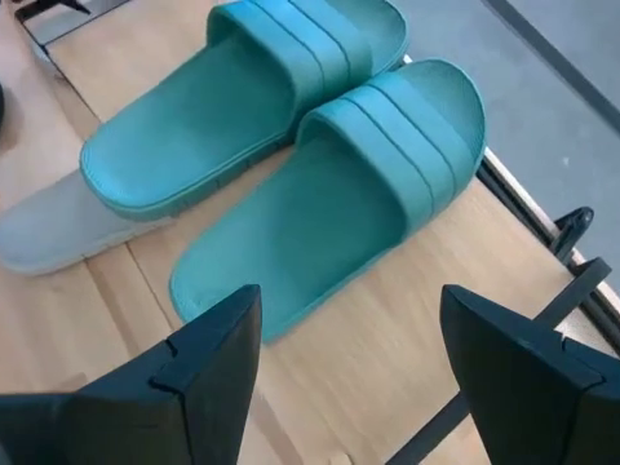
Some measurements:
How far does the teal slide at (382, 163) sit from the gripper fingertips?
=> 14.8 centimeters.
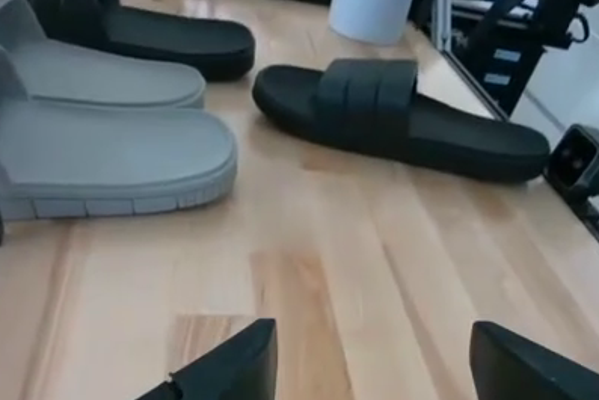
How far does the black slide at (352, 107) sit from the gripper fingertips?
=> 28.1 centimeters.
